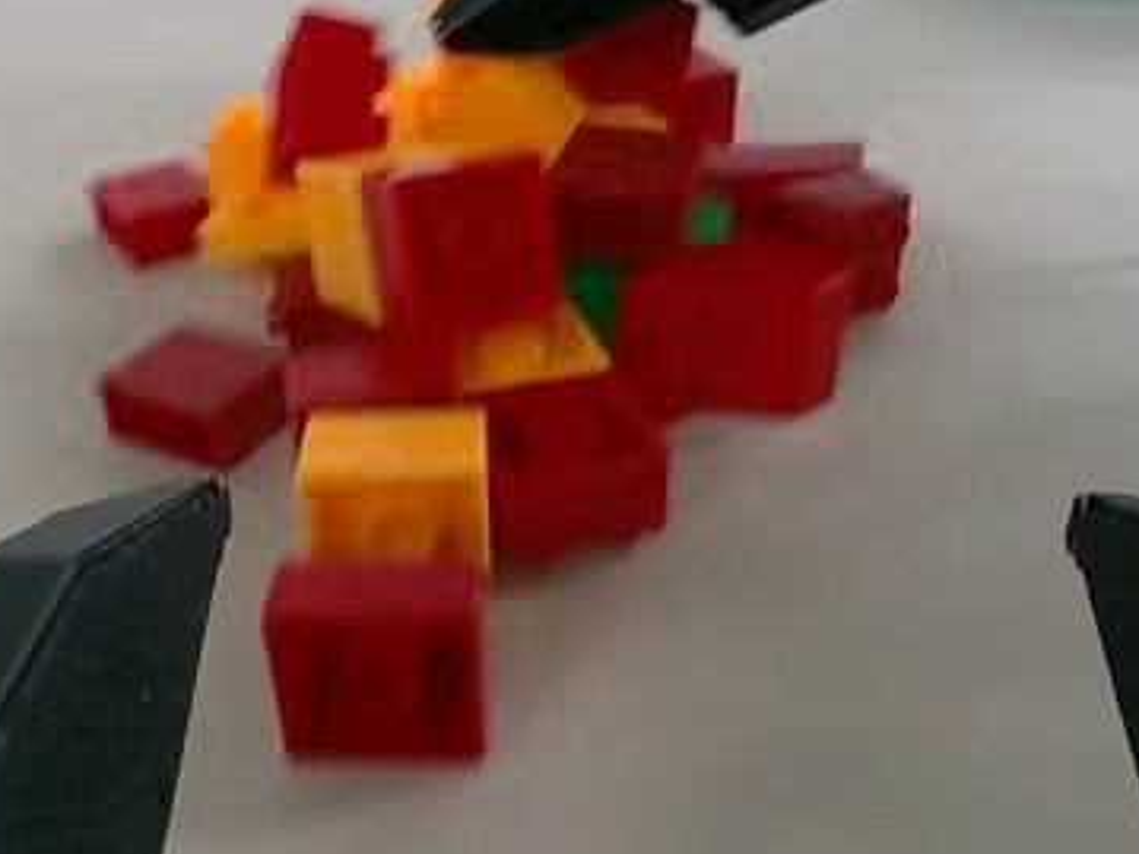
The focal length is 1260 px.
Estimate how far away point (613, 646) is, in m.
0.21
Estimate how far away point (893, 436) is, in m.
0.27
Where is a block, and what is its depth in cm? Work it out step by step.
Position in the image: (379, 646)
Edges: (271, 661), (483, 661)
Size in the image = 483 - 271 = 212 px
Physical size ≈ 3.0 cm
Depth = focal length * physical size / size in the image = 1260 * 3.0 / 212 = 17.8 cm
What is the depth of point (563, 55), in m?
0.29
